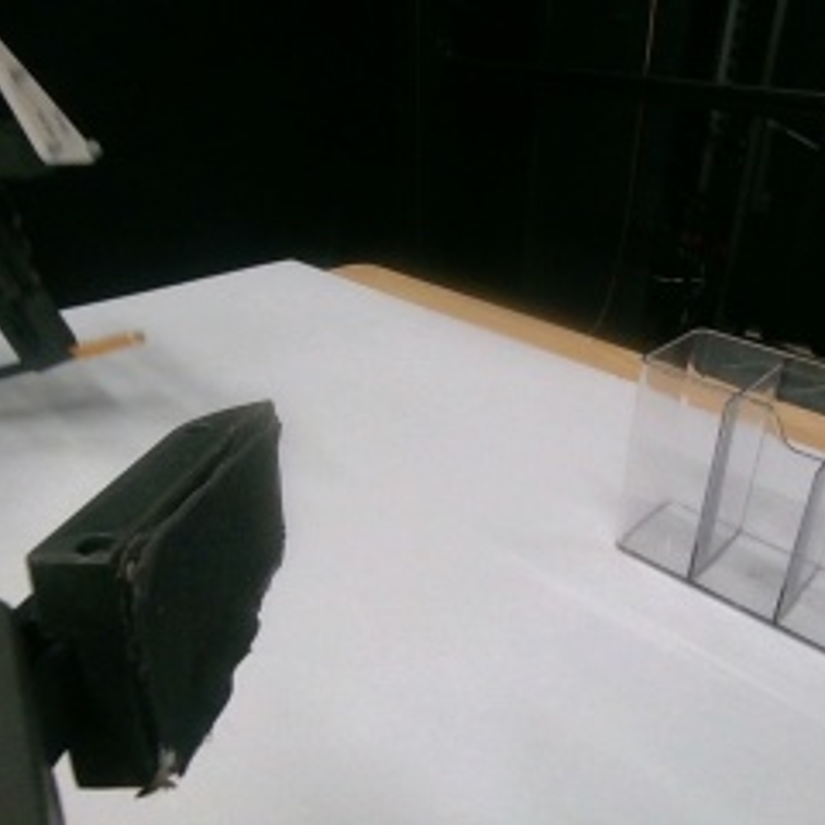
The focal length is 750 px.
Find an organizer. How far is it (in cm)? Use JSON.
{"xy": [757, 421], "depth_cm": 30.1}
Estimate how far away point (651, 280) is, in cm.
178.2
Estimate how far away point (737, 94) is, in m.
1.118
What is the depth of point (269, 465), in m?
0.091
